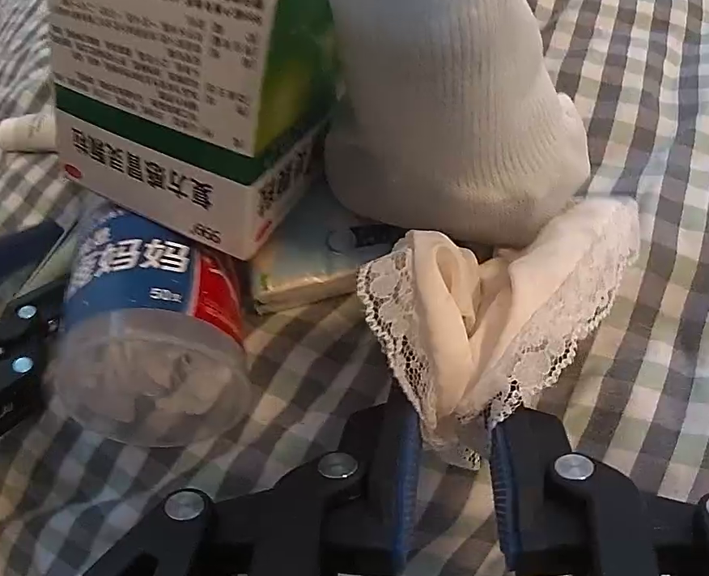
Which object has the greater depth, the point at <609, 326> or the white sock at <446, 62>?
Between the point at <609, 326> and the white sock at <446, 62>, the object deeper in the scene is the point at <609, 326>.

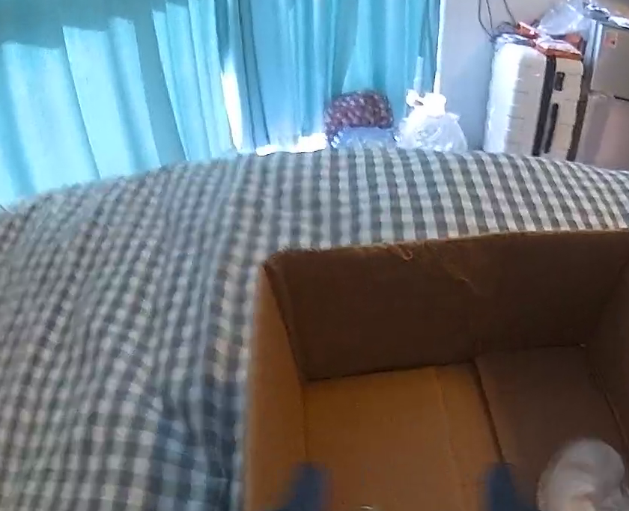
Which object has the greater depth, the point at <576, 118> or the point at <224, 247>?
Between the point at <576, 118> and the point at <224, 247>, the object deeper in the scene is the point at <576, 118>.

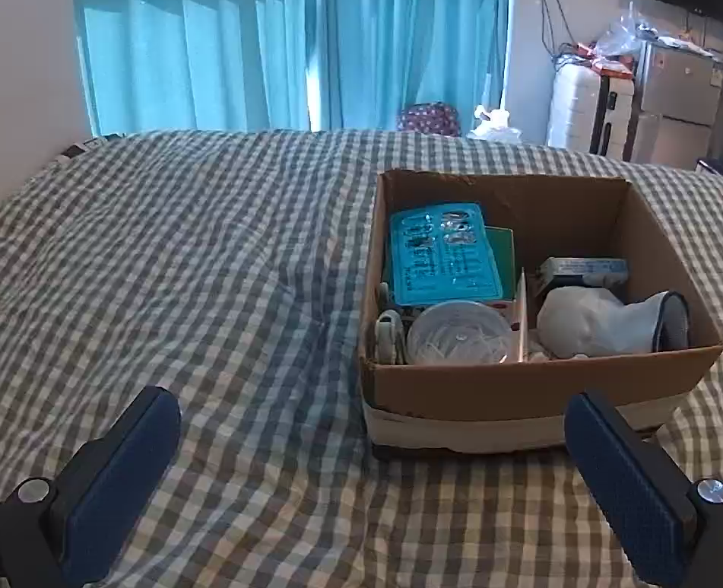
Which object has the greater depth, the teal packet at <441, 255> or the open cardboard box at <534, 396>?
Between the teal packet at <441, 255> and the open cardboard box at <534, 396>, the object deeper in the scene is the teal packet.

